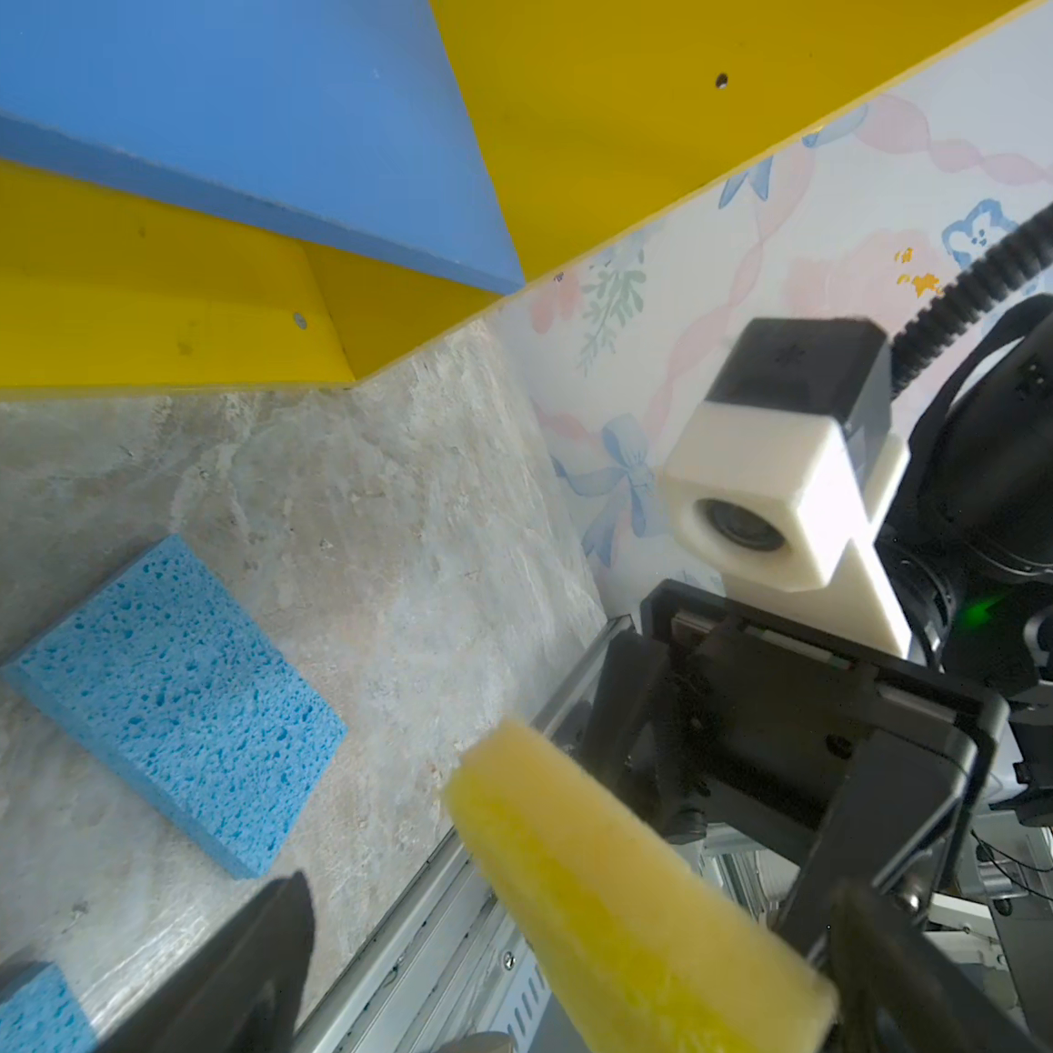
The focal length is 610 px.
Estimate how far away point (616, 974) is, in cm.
9.0
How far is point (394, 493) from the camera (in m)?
0.424
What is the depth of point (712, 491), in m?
0.118
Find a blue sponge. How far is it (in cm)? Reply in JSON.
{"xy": [155, 672], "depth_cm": 23.8}
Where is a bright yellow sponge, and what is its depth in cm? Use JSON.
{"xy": [695, 1006], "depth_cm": 8.5}
